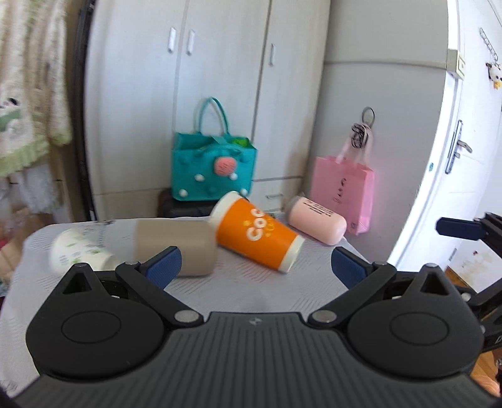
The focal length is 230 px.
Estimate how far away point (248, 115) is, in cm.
96.3
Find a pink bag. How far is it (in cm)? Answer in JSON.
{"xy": [345, 191], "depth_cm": 90.1}
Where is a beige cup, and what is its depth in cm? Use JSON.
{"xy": [180, 233], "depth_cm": 28.1}
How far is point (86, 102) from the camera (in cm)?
63.3
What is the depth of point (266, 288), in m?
0.305
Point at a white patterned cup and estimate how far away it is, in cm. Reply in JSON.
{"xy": [78, 251], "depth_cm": 22.0}
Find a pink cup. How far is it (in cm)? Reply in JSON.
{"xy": [317, 224], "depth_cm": 41.1}
